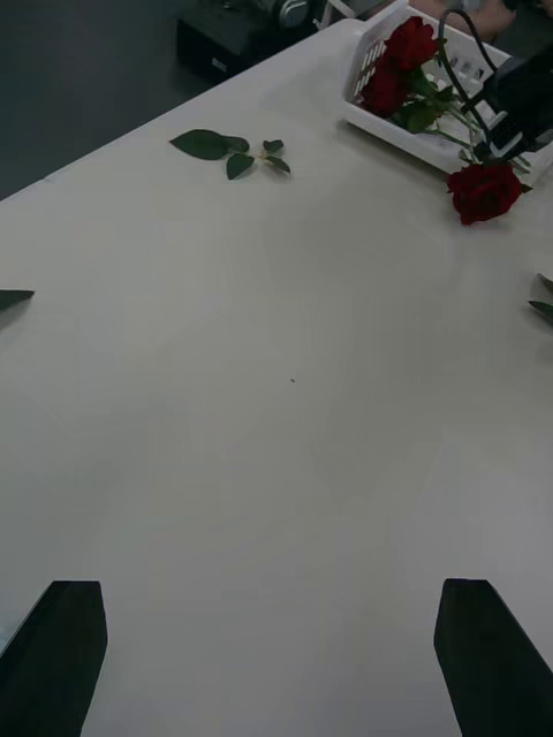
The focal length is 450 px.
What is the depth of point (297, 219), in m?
0.562
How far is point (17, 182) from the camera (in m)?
1.550
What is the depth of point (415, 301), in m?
0.530
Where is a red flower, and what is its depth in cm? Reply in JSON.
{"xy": [485, 190], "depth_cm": 61.5}
